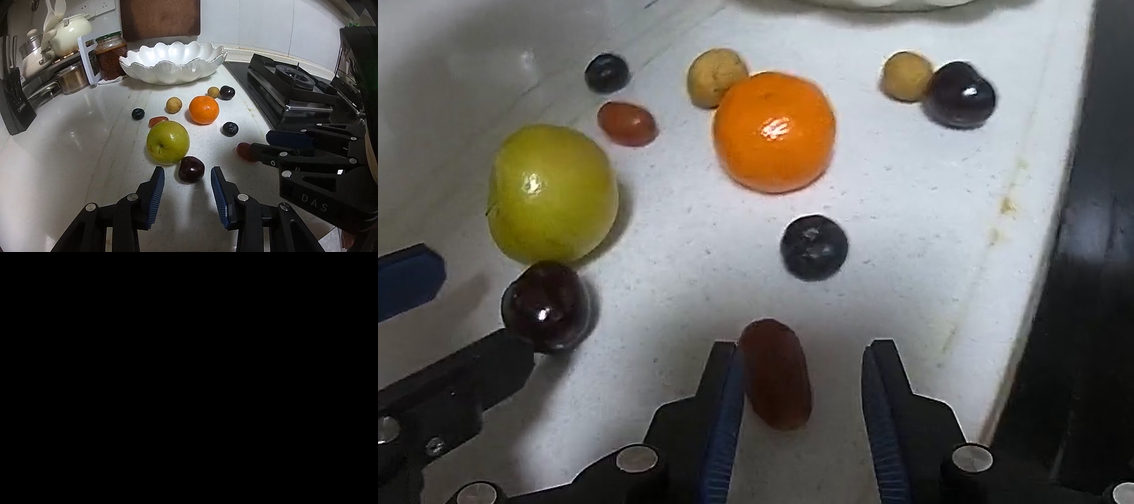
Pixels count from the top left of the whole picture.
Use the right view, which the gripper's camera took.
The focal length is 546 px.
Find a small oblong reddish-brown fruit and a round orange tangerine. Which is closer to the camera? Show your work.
Small oblong reddish-brown fruit: pixel (778, 373), depth ≈ 13.8 cm
Round orange tangerine: pixel (775, 131), depth ≈ 18.3 cm
Compare the depths: 13.8 < 18.3
Closer: small oblong reddish-brown fruit
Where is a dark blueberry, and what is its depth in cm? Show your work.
Pixel: (814, 248)
Opposite edges: (779, 248), (849, 248)
Size in the image = 849 - 779 = 70 px
True size ≈ 2.2 cm
Distance from the camera = focal length * true size / size in the image = 546 * 2.2 / 70 = 17.2 cm
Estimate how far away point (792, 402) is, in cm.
13.5
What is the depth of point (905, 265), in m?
0.18
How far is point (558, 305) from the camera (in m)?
0.15
